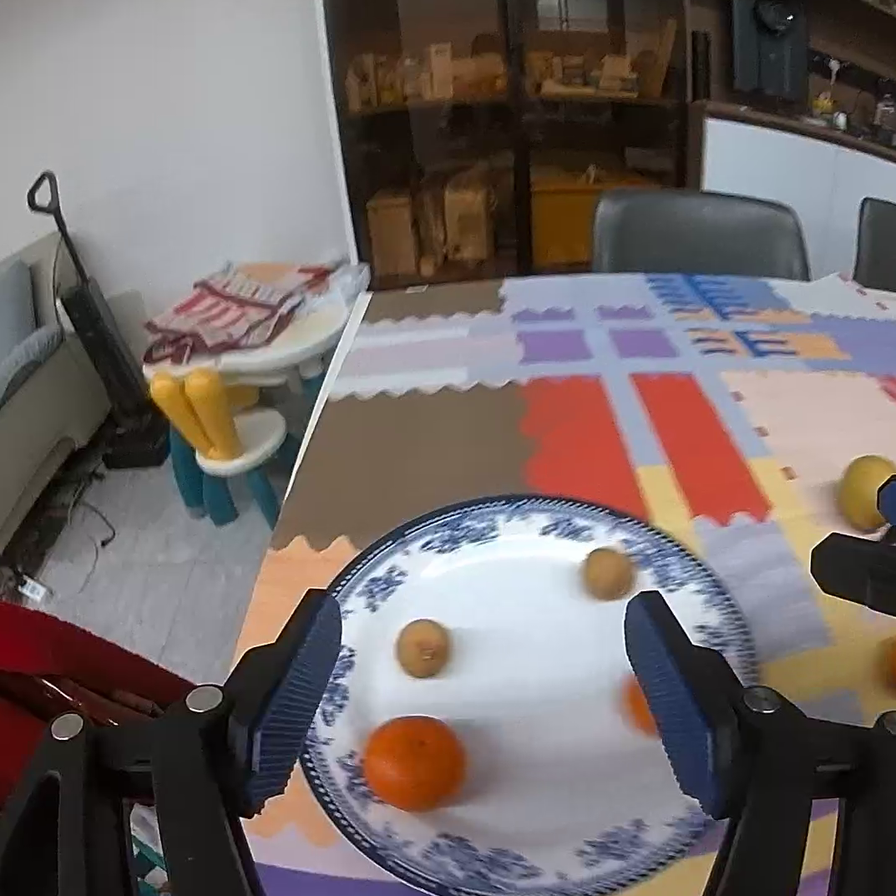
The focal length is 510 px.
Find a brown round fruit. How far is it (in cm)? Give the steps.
Pixel: (421, 643)
Edges: (395, 648), (450, 648)
Size in pixels = 450 - 395 = 55 px
Actual size ~ 2.4 cm
Depth = focal length * actual size / size in pixels = 510 * 2.4 / 55 = 22.3 cm
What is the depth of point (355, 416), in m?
0.396
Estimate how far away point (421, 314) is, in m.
0.544
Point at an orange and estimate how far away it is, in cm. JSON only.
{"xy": [412, 756], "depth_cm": 16.4}
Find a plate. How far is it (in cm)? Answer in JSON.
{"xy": [569, 809], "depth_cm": 16.9}
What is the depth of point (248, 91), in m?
1.074
